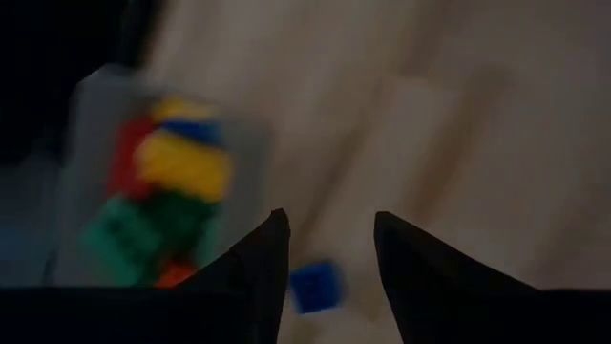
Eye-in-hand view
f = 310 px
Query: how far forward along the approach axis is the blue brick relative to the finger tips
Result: 9.2 cm.
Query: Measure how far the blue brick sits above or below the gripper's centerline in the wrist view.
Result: 10.1 cm down.
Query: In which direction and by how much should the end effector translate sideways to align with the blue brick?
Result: 0.5 cm to the left.
